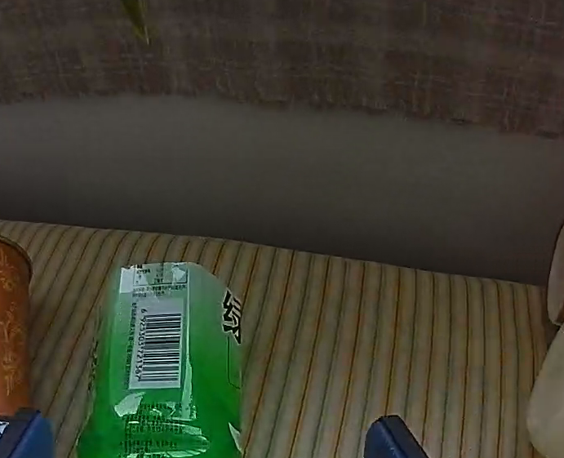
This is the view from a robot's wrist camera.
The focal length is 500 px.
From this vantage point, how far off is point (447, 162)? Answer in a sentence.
I'd say 25.7 cm.
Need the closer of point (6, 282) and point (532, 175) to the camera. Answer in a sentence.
That's point (6, 282).
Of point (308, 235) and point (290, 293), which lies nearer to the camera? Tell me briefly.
Going with point (290, 293).
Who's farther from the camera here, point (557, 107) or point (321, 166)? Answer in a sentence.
That's point (321, 166).
